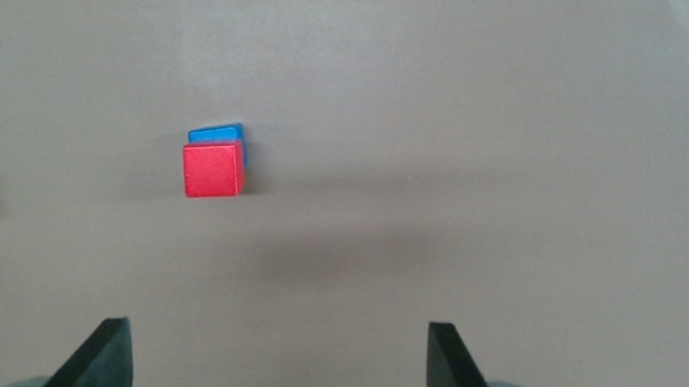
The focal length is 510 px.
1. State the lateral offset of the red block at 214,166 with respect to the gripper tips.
80mm left.
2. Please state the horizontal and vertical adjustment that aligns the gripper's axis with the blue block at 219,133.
85mm left, 35mm up.
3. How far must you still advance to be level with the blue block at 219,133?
~356mm.
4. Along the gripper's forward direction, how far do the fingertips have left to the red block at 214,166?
~301mm.
